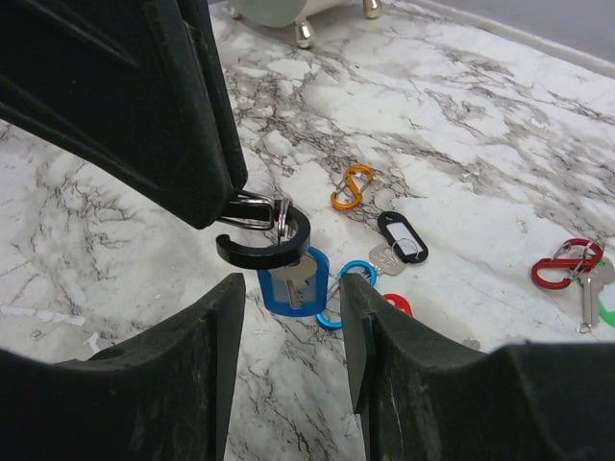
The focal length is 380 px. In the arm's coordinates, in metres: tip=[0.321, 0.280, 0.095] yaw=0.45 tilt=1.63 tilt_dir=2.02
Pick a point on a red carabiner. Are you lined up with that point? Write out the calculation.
Red carabiner: at (578, 264)
Where the gripper would land if lowered vertically: (301, 365)
Offset right in the picture ≈ 0.172 m
Offset up in the picture ≈ 0.052 m
Picture right, in the arm's axes = (cos(yaw), sin(yaw)) = (cos(0.45), sin(0.45)) = (0.900, 0.435)
Picture up, in the arm's axes = (-sin(yaw), cos(yaw)) = (-0.435, 0.900)
Move = offset right × picture right + offset up × picture up = 0.172 × (0.900, 0.435) + 0.052 × (-0.435, 0.900) = (0.132, 0.122) m
Target = tip + move = (0.321, 0.280) + (0.132, 0.122) = (0.453, 0.402) m
Distance to move = √(0.132² + 0.122²) = 0.180 m
Lined up (within 0.02 m)? 0.180 ≥ 0.02, so no
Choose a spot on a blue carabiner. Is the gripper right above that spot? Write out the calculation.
Blue carabiner: at (357, 263)
Where the gripper would land if lowered vertically: (301, 365)
Offset right in the picture ≈ 0.038 m
Offset up in the picture ≈ 0.064 m
Picture right, in the arm's axes = (cos(yaw), sin(yaw)) = (cos(0.45), sin(0.45)) = (0.900, 0.435)
Picture up, in the arm's axes = (-sin(yaw), cos(yaw)) = (-0.435, 0.900)
Move = offset right × picture right + offset up × picture up = 0.038 × (0.900, 0.435) + 0.064 × (-0.435, 0.900) = (0.006, 0.074) m
Target = tip + move = (0.321, 0.280) + (0.006, 0.074) = (0.327, 0.354) m
Distance to move = √(0.006² + 0.074²) = 0.074 m
Lined up (within 0.02 m)? 0.074 ≥ 0.02, so no
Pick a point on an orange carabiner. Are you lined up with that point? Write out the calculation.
Orange carabiner: at (357, 168)
Where the gripper would land if lowered vertically: (301, 365)
Offset right in the picture ≈ 0.047 m
Offset up in the picture ≈ 0.161 m
Picture right, in the arm's axes = (cos(yaw), sin(yaw)) = (cos(0.45), sin(0.45)) = (0.900, 0.435)
Picture up, in the arm's axes = (-sin(yaw), cos(yaw)) = (-0.435, 0.900)
Move = offset right × picture right + offset up × picture up = 0.047 × (0.900, 0.435) + 0.161 × (-0.435, 0.900) = (-0.028, 0.165) m
Target = tip + move = (0.321, 0.280) + (-0.028, 0.165) = (0.293, 0.445) m
Distance to move = √((-0.028)² + 0.165²) = 0.167 m
Lined up (within 0.02 m)? 0.167 ≥ 0.02, so no
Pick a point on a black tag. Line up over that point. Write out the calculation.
Black tag: at (400, 234)
Where the gripper would land if lowered vertically: (301, 365)
Offset right in the picture ≈ 0.069 m
Offset up in the picture ≈ 0.089 m
Picture right, in the arm's axes = (cos(yaw), sin(yaw)) = (cos(0.45), sin(0.45)) = (0.900, 0.435)
Picture up, in the arm's axes = (-sin(yaw), cos(yaw)) = (-0.435, 0.900)
Move = offset right × picture right + offset up × picture up = 0.069 × (0.900, 0.435) + 0.089 × (-0.435, 0.900) = (0.023, 0.110) m
Target = tip + move = (0.321, 0.280) + (0.023, 0.110) = (0.344, 0.390) m
Distance to move = √(0.023² + 0.110²) = 0.112 m
Lined up before moving (within 0.02 m)? 0.112 ≥ 0.02, so no
